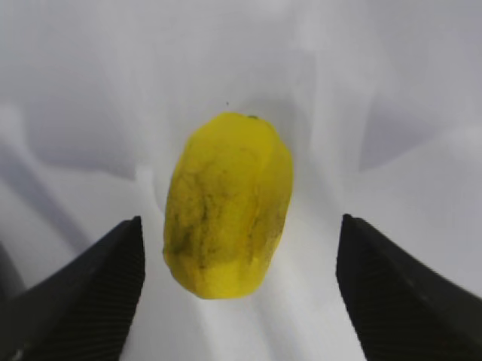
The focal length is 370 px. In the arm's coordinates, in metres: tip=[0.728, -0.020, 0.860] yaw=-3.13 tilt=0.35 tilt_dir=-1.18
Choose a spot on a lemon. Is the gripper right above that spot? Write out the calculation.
Lemon: at (227, 205)
Going straight down, the gripper lands at: (239, 244)
Offset right in the image ~ -0.003 m
Offset up in the image ~ 0.014 m
Image right, in the arm's axes = (cos(yaw), sin(yaw)) = (cos(-3.13), sin(-3.13)) = (-1.000, -0.012)
Image up, in the arm's axes = (-sin(yaw), cos(yaw)) = (0.012, -1.000)
Move = offset right * image right + offset up * image up = -0.003 * (-1.000, -0.012) + 0.014 * (0.012, -1.000) = (0.003, -0.014) m
Target = tip + move = (0.728, -0.020) + (0.003, -0.014) = (0.731, -0.034) m
Distance to move = sqrt(0.003**2 + (-0.014)**2) = 0.014 m
Lined up (within 0.02 m)? 0.014 < 0.02, so yes
